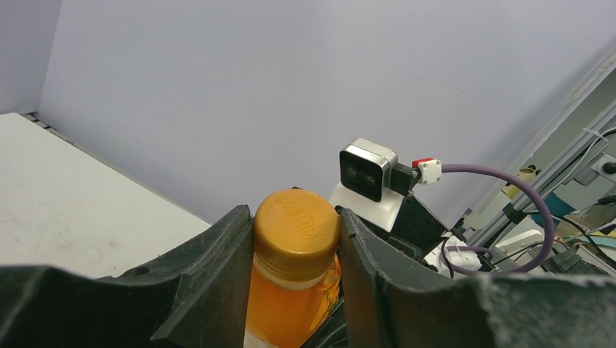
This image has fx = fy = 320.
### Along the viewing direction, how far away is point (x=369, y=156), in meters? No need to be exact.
0.24 m.

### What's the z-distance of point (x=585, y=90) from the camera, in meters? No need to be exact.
0.63 m.

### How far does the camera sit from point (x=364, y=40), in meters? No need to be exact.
0.62 m.

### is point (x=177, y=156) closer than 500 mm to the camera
No.

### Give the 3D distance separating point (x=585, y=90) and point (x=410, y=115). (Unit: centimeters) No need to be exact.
35 cm.

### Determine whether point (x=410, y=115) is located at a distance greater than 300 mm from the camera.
Yes.

